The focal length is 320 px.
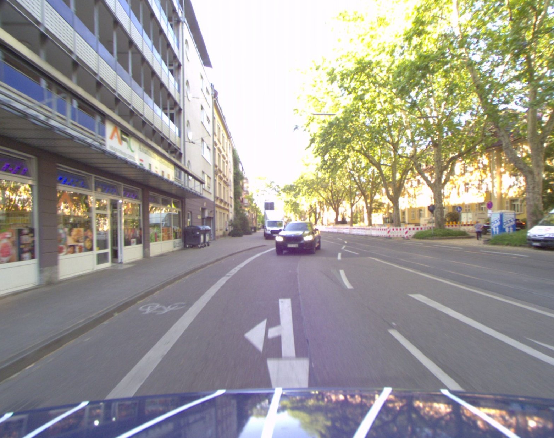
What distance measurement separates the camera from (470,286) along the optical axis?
8214 mm

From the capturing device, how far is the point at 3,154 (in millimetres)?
6494

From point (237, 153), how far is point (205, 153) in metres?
27.0

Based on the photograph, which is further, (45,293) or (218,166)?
(218,166)

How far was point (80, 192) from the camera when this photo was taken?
35.7ft

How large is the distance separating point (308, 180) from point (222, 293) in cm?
6257

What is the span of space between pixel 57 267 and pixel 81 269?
3.51 ft

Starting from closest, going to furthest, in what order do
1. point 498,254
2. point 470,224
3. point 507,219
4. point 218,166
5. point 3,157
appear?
point 3,157 → point 498,254 → point 507,219 → point 218,166 → point 470,224

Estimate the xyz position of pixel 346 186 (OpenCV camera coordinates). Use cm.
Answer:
(1588, -722, 7361)

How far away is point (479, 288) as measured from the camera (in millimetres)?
8031

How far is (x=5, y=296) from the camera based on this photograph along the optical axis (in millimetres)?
6513

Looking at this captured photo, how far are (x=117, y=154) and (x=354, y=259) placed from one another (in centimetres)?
1081

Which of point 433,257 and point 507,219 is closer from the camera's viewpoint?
point 433,257

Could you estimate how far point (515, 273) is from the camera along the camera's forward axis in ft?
33.5

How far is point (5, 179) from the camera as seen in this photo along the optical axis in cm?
778

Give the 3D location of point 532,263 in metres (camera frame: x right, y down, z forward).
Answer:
(9.99, 1.75, 12.52)

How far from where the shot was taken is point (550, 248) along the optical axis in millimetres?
15742

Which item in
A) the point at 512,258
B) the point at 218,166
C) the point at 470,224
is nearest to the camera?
the point at 512,258

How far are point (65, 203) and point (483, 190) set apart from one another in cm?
4593

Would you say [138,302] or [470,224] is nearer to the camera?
[138,302]

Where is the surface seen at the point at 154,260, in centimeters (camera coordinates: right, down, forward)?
(-538, 184, 1412)

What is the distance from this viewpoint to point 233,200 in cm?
5091

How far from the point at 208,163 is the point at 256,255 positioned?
1413 centimetres
